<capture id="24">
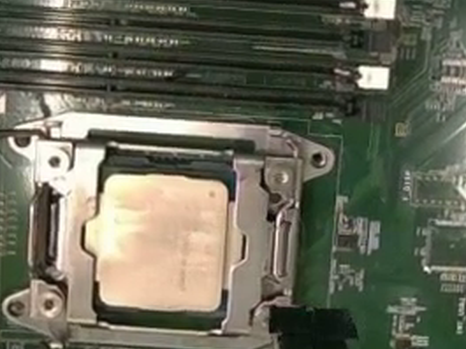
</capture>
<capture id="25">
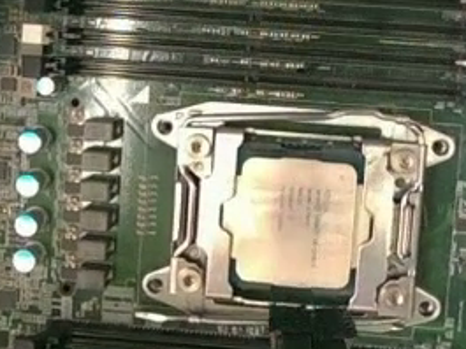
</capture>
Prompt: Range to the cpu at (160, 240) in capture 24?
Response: Roughly 21.8 cm.

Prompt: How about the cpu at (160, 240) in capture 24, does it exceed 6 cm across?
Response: no

